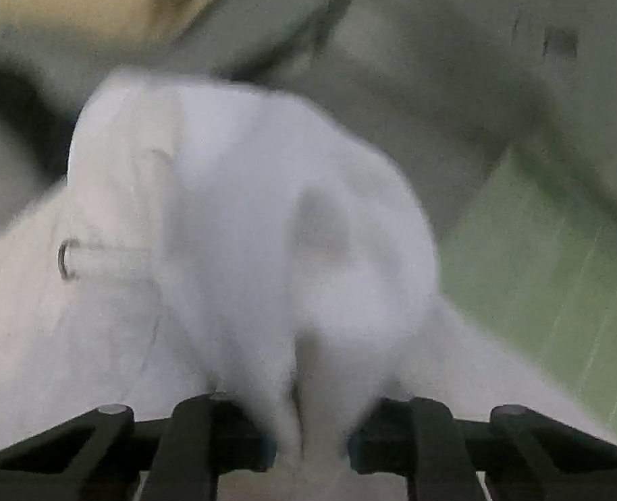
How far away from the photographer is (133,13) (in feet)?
0.882

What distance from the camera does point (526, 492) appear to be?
6.5 cm

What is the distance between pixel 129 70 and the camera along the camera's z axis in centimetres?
27.4

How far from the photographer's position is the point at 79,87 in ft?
0.875

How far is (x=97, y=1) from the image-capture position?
0.266 metres

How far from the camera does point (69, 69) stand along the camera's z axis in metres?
0.271
